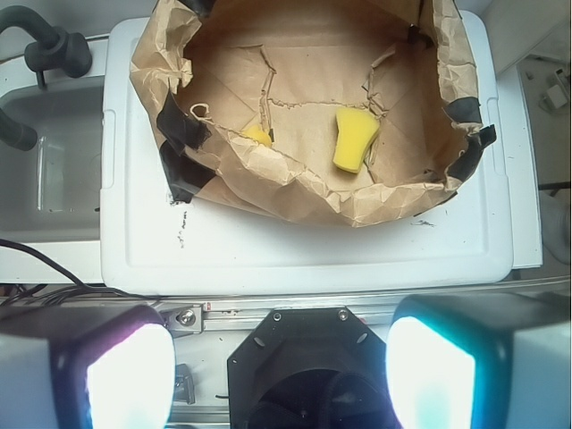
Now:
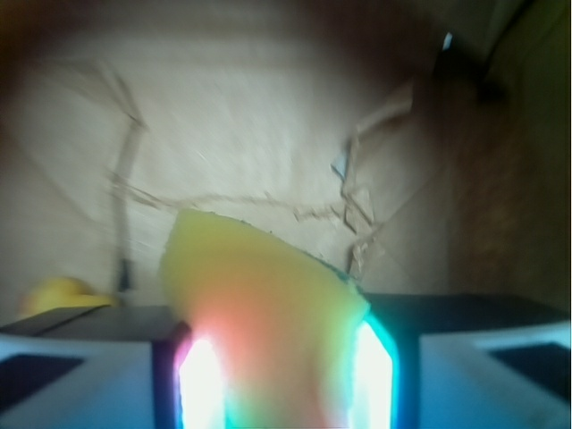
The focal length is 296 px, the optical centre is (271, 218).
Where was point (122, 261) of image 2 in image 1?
[270, 128]
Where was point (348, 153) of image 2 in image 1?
[369, 79]
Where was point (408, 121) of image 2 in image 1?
[397, 62]
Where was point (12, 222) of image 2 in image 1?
[218, 116]
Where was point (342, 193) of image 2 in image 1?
[367, 97]
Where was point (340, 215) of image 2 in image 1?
[367, 107]
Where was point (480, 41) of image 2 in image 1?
[414, 20]
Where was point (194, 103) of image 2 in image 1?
[297, 62]
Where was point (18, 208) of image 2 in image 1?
[221, 109]
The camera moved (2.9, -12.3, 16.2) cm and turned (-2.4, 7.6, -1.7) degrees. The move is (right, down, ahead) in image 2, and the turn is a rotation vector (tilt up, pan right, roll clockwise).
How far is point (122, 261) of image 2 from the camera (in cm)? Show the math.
In image 1: (270, 128)
Lens distortion: small
Corrected for the turn = (270, 128) rotated by (2.4, -7.6, 1.7) degrees = (233, 113)
Shift in y = 113 - 261 = -148 px
Pixels from centre = 113 - 218 = -105 px
Depth = (focal length × move down - pixels from centre × move ahead) / shift = (296 × (-12.3) - (-105) × 16.2) / (-148) = (-3640.8 - (-1701)) / (-148) = -1939.8 / (-148) = 13.1 cm
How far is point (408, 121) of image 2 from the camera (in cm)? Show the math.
In image 1: (397, 62)
Lens distortion: too large to triangulate
Depth ≈ 14.1 cm
